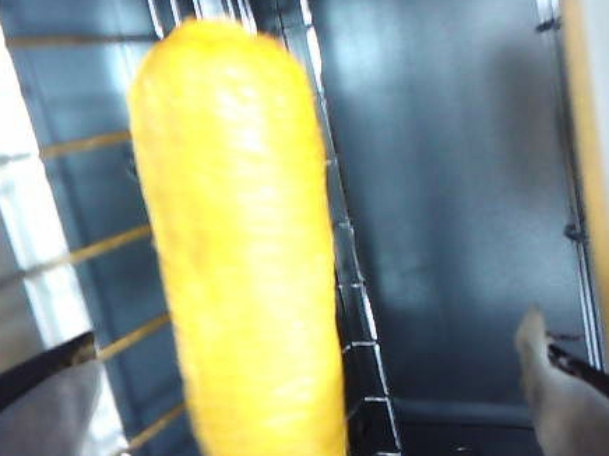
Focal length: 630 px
Which is further off, point (541, 347) or the corn at (242, 287)?
the corn at (242, 287)
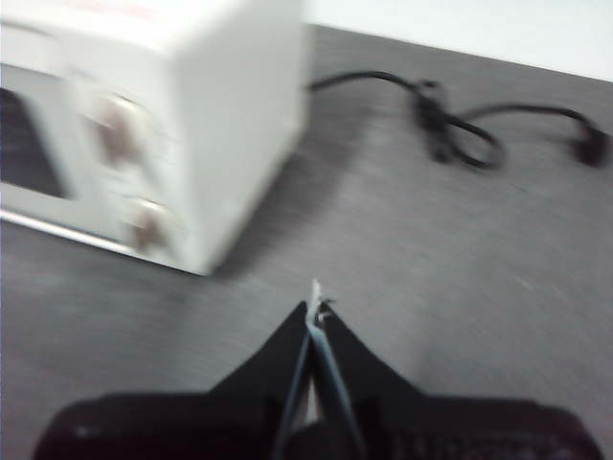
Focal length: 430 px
Which is further off, point (571, 56) or point (544, 403)?
point (571, 56)
